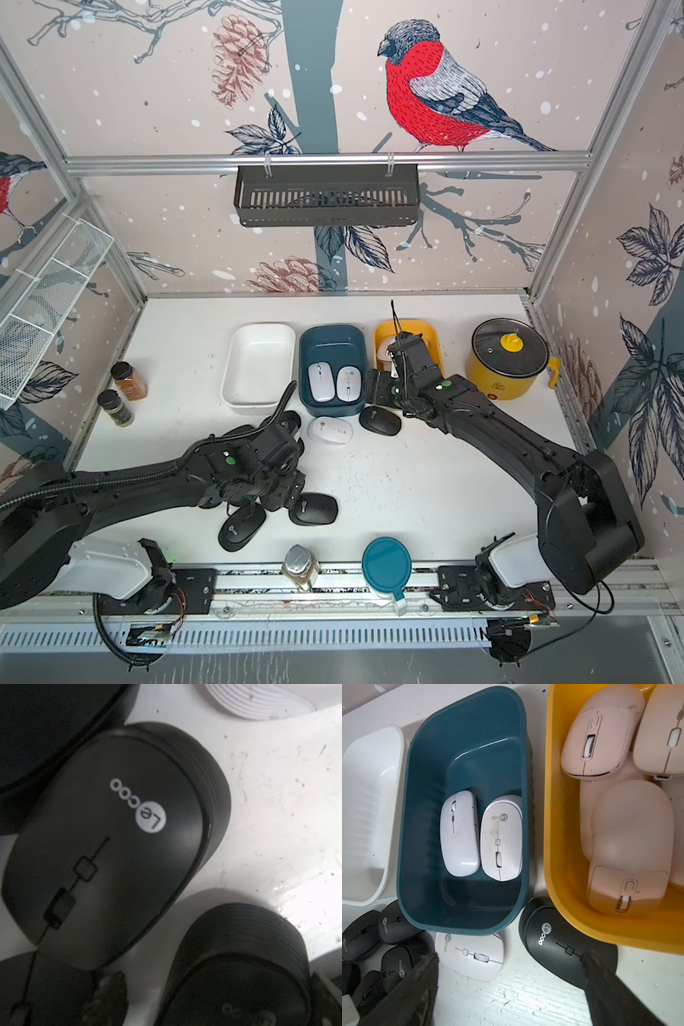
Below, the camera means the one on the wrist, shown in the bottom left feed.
(1) Guess how far pixel (16, 743) is from the lens.
Solution: ~0.081 m.
(2) Can you tell how far pixel (75, 972) is from the camera?
Solution: ~0.097 m.
(3) i need the depth for pixel (44, 1014)
Solution: ~0.093 m.
